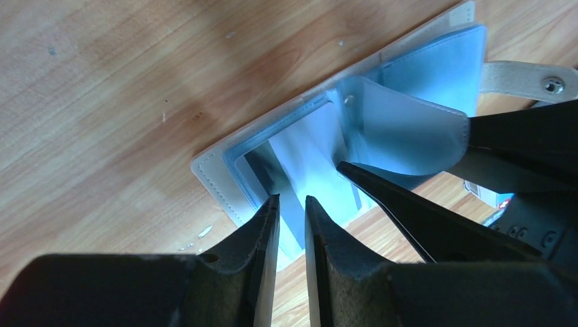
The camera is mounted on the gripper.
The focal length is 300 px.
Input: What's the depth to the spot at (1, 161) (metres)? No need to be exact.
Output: 0.10
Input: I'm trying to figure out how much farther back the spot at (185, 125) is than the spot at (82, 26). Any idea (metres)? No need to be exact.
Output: 0.03
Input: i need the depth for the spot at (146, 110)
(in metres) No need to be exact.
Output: 0.11
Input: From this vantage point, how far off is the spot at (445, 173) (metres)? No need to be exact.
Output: 0.23
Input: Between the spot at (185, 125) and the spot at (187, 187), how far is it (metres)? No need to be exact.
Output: 0.03
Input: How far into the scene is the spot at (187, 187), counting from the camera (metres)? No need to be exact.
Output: 0.14
